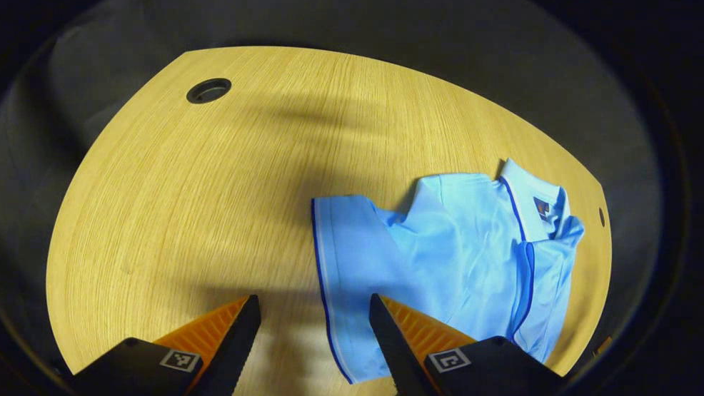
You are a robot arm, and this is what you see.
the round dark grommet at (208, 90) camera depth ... 8.9 inches.
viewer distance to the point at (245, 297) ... 4.8 inches.
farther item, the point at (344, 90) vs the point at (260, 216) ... The point at (344, 90).
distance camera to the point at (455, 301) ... 6.4 inches.
